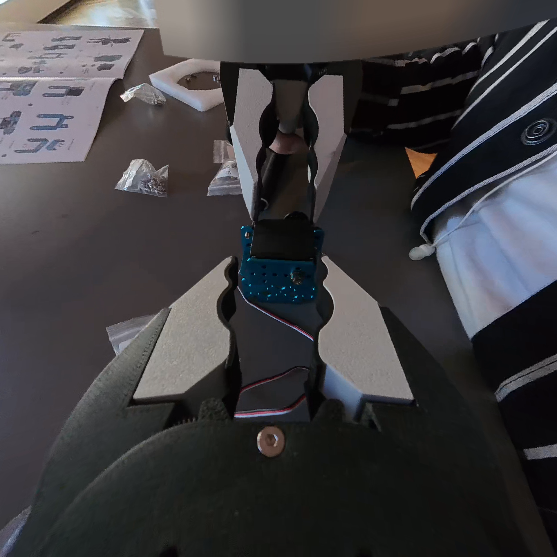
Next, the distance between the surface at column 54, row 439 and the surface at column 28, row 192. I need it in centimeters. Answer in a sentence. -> The distance is about 25.2 centimeters.
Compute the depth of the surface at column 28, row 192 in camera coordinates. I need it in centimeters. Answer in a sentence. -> The depth is 24.9 centimeters.
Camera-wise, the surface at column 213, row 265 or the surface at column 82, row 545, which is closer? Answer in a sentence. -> I'd say the surface at column 82, row 545.
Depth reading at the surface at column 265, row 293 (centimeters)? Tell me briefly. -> Depth: 15.6 centimeters.
